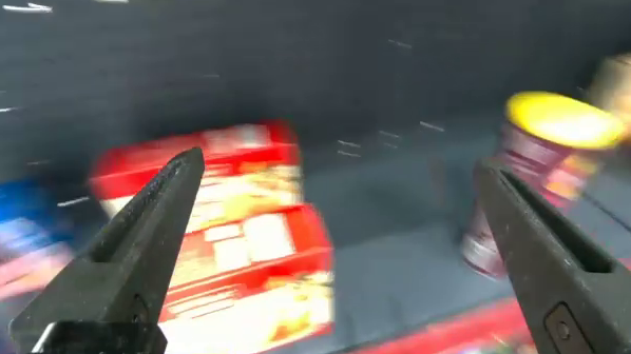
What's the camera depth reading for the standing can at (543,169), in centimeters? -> 31.4 cm
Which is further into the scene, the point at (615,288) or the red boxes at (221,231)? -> the red boxes at (221,231)
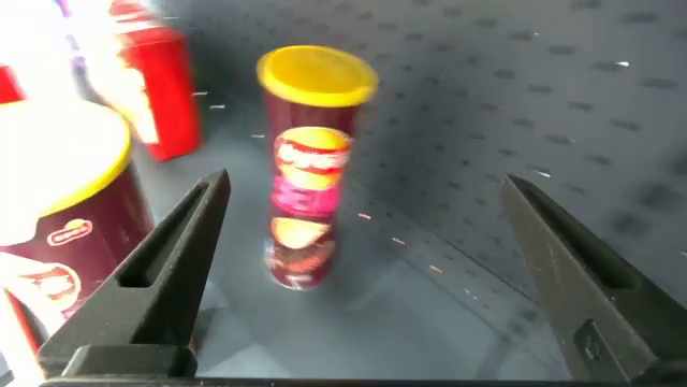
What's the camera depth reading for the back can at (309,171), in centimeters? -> 23.4 cm
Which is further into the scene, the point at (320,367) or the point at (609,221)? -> the point at (320,367)
